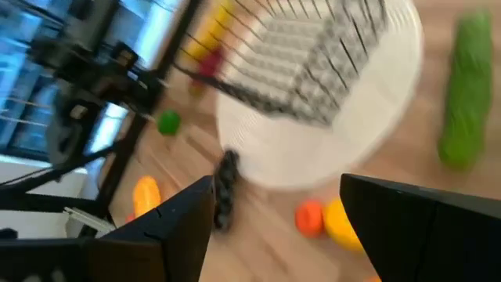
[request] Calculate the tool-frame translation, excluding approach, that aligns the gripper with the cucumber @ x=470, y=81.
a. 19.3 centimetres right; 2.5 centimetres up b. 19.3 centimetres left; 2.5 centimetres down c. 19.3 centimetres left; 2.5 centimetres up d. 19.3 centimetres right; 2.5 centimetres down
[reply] a
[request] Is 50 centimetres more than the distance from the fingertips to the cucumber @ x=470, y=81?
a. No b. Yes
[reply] b
